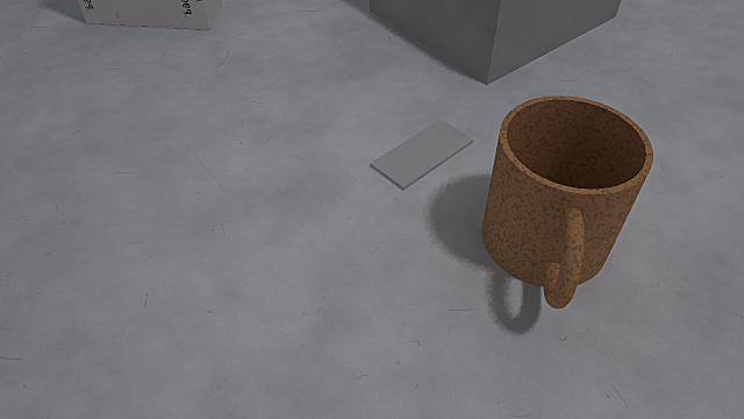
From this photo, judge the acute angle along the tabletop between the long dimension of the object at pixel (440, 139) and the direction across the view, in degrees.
Approximately 43°

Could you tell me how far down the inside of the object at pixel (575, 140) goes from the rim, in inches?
Approximately 3 in

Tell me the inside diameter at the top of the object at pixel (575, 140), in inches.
Approximately 3 in

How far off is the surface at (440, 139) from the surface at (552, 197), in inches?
Approximately 6 in

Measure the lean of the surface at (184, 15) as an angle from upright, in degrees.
Approximately 0°

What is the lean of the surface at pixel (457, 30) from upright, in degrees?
Approximately 0°

